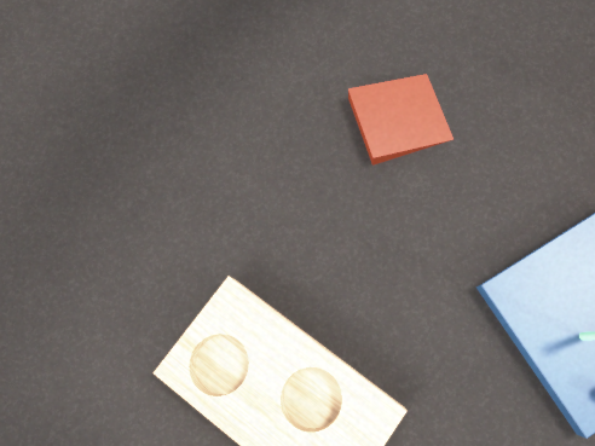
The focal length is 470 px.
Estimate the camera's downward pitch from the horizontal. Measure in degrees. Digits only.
73

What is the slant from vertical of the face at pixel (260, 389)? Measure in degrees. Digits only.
90

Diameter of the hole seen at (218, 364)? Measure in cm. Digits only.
3

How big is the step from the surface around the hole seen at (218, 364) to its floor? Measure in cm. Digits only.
1

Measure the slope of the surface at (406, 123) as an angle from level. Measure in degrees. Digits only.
12

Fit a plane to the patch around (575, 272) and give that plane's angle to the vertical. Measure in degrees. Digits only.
90

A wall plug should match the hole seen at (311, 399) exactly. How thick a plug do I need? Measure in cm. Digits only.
3

